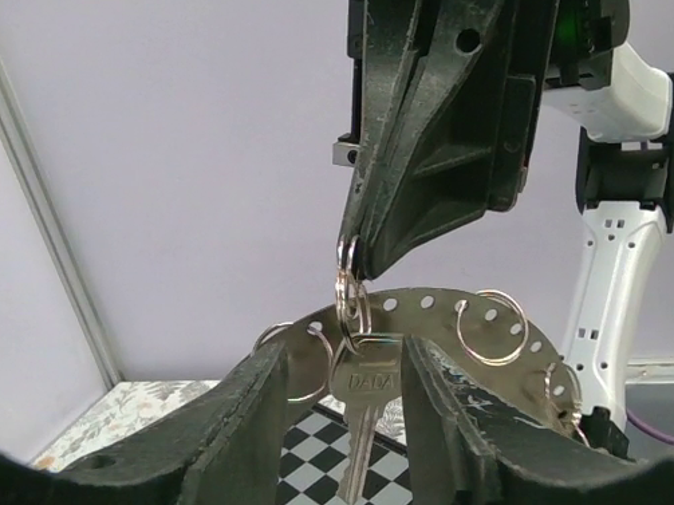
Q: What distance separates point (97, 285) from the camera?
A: about 98.8 cm
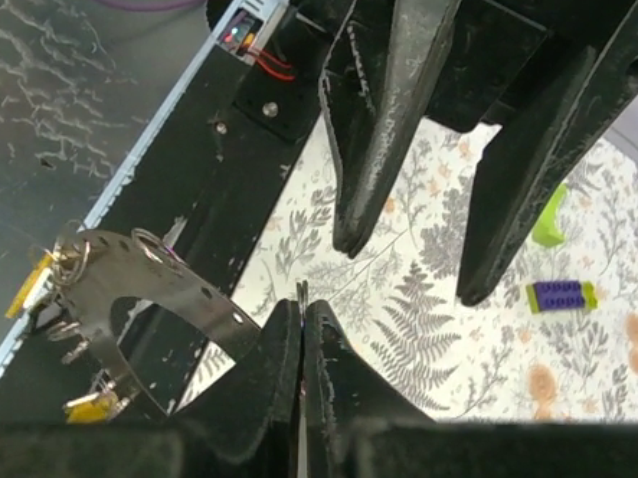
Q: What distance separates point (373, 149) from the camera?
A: about 17.2 cm
